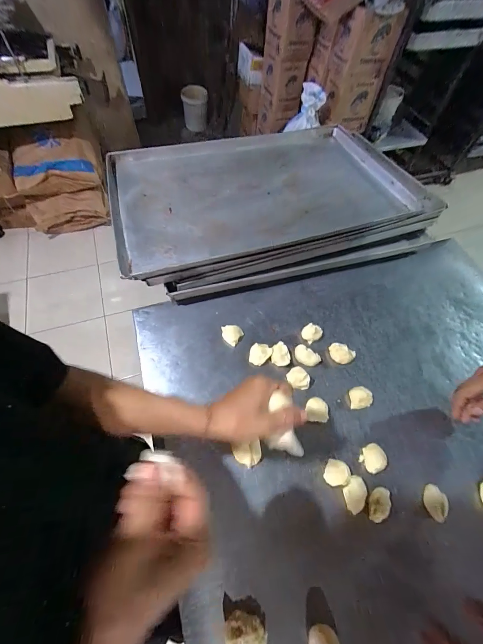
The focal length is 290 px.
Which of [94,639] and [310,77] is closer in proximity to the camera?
[94,639]

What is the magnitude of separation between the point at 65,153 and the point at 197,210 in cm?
152.3

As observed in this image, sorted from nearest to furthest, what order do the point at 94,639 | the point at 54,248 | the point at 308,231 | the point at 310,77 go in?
the point at 94,639 < the point at 308,231 < the point at 310,77 < the point at 54,248

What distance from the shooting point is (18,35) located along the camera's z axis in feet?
4.852

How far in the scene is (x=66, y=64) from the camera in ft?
5.494

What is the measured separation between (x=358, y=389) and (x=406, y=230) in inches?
17.97

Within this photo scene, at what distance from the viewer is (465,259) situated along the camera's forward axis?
776mm

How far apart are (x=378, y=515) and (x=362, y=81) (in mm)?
1971

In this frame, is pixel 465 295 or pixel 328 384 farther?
pixel 465 295

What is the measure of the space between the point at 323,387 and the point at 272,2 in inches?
77.03

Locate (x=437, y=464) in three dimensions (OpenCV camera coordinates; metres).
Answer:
(0.361, 0.262, 0.529)

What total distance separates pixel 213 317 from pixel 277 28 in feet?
5.939

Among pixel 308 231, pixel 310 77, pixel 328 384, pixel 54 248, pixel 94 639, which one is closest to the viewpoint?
pixel 94 639

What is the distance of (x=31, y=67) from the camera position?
4.420 feet

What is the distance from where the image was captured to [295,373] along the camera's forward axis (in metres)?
0.568

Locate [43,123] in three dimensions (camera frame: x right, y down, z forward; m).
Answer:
(-1.057, -1.064, 1.542)

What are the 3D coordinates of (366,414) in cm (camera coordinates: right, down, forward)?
(24.6, 18.1, 56.6)

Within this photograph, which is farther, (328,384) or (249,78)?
(249,78)

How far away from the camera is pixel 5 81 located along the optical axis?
1349 mm

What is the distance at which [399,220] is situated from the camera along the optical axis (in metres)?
0.703

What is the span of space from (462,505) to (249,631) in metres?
0.396

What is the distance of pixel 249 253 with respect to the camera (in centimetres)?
63.6

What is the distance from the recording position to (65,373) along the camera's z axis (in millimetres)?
355
